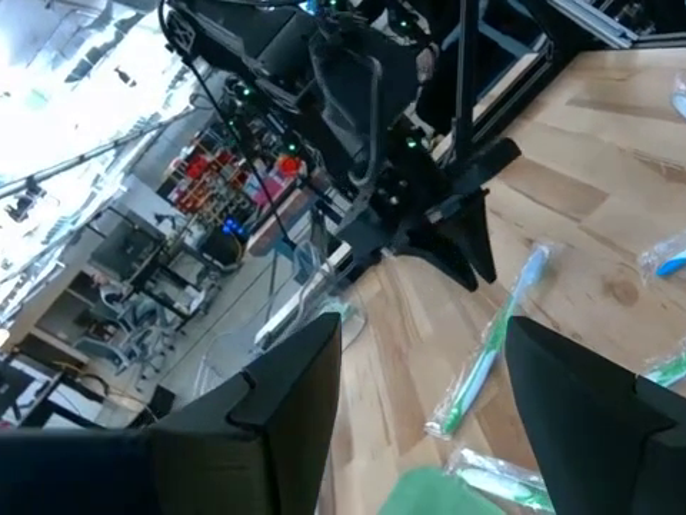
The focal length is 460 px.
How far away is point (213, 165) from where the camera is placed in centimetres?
508.9

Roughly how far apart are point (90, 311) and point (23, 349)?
1.985ft

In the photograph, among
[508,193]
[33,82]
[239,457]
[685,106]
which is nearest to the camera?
[239,457]

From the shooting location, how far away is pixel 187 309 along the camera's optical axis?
5134mm

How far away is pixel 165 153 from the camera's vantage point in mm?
4889

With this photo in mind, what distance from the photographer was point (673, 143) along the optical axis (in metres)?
0.384

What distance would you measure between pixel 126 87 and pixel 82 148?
0.703 metres

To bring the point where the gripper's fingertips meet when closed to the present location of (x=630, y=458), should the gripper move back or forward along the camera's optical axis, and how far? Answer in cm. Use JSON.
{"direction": "back", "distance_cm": 5.1}

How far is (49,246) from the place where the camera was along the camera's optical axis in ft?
14.873

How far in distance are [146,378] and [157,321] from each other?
1.925 ft

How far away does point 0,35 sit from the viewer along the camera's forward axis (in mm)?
4093

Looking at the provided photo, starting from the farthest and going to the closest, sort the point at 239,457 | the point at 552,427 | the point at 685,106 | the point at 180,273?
1. the point at 180,273
2. the point at 685,106
3. the point at 552,427
4. the point at 239,457

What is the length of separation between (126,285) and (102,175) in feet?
3.573

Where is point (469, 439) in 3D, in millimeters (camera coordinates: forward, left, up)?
(363, -102, -147)

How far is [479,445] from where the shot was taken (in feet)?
1.147

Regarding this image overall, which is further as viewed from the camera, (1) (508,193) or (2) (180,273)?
(2) (180,273)

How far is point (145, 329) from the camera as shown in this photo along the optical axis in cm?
492.9

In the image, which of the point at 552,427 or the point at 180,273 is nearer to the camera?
the point at 552,427

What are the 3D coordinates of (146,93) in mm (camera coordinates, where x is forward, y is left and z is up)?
(4713, 1899, 1596)

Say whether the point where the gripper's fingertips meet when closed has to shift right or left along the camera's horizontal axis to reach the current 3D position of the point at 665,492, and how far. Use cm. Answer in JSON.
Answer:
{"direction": "right", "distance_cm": 1.7}

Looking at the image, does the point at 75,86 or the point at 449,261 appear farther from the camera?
the point at 75,86

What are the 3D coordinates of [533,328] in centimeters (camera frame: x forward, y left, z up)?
(9.2, -4.0, -1.5)

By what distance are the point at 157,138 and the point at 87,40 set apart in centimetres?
98.0

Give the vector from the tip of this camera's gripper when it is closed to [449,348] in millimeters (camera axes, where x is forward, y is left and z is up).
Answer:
(349, -86, -71)

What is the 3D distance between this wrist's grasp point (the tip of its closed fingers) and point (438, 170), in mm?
289

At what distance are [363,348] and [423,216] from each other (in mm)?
265

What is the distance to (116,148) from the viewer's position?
4686mm
